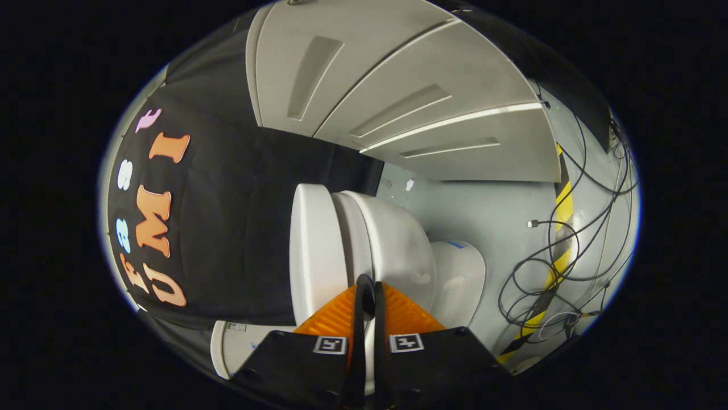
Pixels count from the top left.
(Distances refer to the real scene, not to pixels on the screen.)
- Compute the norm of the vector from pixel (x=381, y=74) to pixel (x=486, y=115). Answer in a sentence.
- A straight line from pixel (x=381, y=74) to pixel (x=486, y=115) would be 11.3 centimetres long.
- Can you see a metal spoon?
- No.
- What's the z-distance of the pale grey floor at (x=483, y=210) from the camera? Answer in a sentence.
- The range from the camera to the pale grey floor at (x=483, y=210) is 40.5 centimetres.
